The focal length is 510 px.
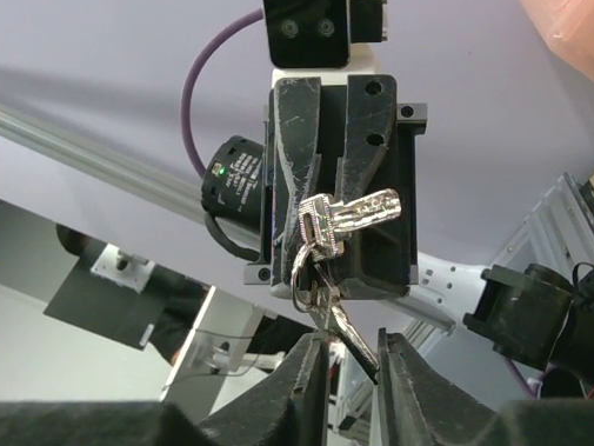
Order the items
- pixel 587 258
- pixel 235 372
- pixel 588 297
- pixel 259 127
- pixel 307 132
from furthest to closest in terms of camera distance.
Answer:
pixel 235 372 → pixel 259 127 → pixel 587 258 → pixel 588 297 → pixel 307 132

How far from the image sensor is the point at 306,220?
0.482ft

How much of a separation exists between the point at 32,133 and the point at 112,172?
0.117 m

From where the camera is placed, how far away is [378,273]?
0.207 meters

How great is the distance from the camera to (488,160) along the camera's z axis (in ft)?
2.305

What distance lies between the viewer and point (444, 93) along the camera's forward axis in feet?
2.155

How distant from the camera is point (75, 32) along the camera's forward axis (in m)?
0.704

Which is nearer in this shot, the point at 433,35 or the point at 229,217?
the point at 229,217

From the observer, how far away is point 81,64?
2.395 feet

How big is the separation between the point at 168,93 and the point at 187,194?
0.152 metres

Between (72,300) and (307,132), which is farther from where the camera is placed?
(72,300)

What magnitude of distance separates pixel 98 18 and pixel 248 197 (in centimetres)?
49.4

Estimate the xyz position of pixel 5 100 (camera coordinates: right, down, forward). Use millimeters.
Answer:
(-416, -176, 791)

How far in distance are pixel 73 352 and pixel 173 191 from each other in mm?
2905

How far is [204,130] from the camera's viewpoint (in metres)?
0.752

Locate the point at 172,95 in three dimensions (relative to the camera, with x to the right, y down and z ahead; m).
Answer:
(-0.169, -0.175, 0.734)

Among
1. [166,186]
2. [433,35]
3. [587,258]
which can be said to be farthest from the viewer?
[166,186]

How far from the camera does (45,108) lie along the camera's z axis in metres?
0.788

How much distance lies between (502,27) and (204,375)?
40.27 inches

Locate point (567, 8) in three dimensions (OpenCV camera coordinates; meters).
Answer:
(0.225, -0.179, 0.400)

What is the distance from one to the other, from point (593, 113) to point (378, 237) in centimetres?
56.7

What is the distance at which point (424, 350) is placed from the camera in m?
0.900

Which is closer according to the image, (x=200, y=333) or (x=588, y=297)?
(x=588, y=297)
